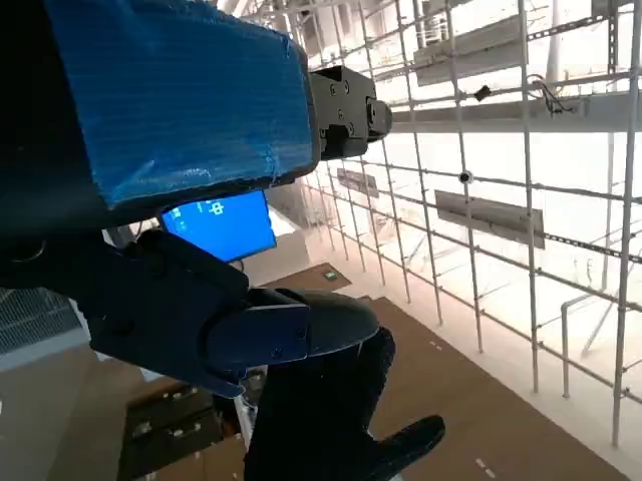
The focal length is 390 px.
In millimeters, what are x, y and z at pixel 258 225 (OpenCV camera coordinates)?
(-213, -59, 1365)

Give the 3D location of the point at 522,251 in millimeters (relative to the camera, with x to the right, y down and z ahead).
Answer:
(1370, 54, 2651)

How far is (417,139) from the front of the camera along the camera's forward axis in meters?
3.236

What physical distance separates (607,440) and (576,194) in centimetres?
132.8

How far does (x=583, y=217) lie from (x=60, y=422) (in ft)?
9.784

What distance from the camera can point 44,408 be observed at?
6.092 feet

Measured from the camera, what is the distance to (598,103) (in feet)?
5.887

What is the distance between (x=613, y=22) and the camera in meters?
1.661

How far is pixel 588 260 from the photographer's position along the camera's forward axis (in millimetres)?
2232

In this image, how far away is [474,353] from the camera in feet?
9.324

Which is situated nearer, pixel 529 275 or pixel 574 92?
pixel 574 92

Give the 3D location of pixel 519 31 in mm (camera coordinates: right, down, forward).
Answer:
(1052, -1118, 2055)

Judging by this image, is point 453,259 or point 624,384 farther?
point 453,259

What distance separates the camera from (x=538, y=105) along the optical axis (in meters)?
2.087

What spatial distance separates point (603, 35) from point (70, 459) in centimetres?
322.9

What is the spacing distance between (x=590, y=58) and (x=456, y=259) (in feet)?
5.812

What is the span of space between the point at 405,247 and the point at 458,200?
94.2 centimetres

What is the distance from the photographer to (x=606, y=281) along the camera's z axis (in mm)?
2182

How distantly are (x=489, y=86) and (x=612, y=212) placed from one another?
1.002m

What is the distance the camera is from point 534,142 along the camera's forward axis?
2.292 metres
